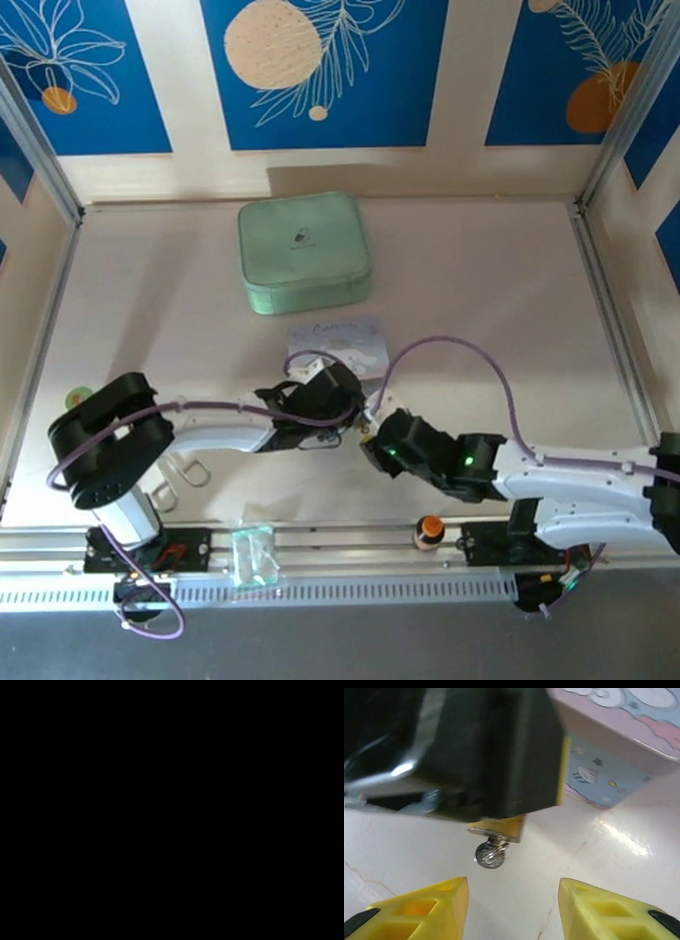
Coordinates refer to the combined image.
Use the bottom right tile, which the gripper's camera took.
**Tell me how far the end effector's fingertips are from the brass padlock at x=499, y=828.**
0.029 metres

